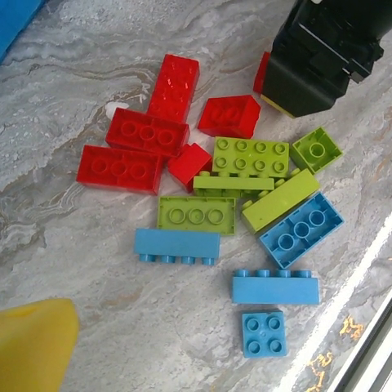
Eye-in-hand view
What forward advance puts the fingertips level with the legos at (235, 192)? Around 17.9 cm forward.
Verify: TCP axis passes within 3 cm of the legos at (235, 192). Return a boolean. false
